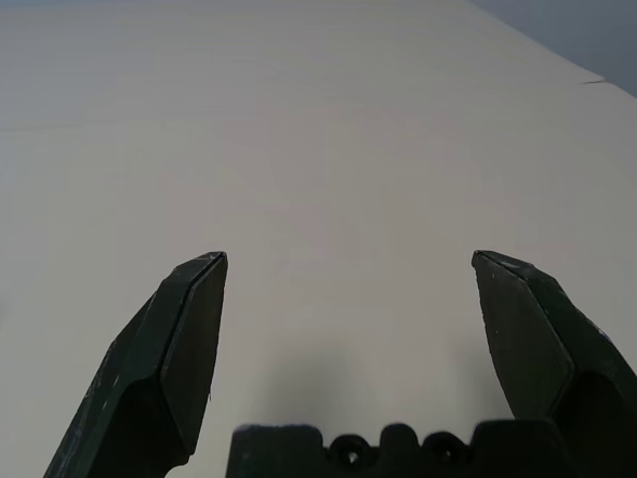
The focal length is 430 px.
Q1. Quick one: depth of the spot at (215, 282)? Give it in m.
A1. I'd estimate 0.112 metres.

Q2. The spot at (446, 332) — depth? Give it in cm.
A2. Roughly 17.7 centimetres.

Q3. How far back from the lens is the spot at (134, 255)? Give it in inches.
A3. The camera is 9.0 inches from the spot at (134, 255).

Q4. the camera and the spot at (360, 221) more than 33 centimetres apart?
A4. no

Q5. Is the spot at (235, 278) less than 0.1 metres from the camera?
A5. no

